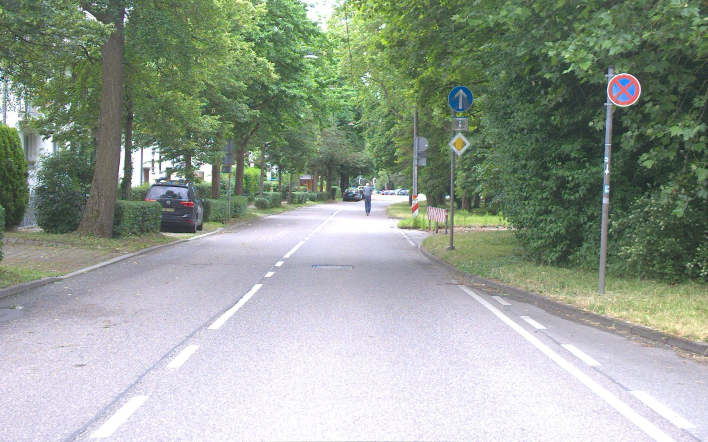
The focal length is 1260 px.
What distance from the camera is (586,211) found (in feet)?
67.4

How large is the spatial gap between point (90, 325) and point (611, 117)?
9461 mm

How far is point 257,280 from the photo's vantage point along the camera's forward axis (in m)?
21.8

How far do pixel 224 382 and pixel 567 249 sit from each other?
464 inches

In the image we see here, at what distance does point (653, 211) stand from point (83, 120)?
65.8ft

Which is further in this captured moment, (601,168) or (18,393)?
(601,168)

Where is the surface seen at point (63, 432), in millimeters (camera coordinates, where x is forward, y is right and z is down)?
(8050, -1838, 1370)

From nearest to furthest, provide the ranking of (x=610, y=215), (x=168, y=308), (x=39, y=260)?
(x=168, y=308)
(x=610, y=215)
(x=39, y=260)

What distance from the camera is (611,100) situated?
19.8 m

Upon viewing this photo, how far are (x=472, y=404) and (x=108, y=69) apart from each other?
23.6 meters

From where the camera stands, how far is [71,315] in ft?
51.1

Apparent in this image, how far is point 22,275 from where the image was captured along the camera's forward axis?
1977cm

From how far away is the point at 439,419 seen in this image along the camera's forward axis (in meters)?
8.62

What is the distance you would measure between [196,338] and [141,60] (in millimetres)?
17367

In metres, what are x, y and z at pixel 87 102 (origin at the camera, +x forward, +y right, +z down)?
(31.58, -6.60, -2.82)

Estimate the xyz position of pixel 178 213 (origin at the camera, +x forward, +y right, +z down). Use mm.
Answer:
(40869, -5607, -110)

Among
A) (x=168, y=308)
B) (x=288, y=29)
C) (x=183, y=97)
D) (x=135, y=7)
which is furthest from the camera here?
(x=288, y=29)

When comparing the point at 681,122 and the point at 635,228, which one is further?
the point at 635,228

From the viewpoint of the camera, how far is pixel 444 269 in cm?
2553

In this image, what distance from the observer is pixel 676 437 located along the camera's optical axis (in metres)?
8.12

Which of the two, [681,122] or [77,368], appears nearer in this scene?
[77,368]

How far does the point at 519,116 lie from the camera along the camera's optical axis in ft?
77.8

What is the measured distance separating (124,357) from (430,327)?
422 cm
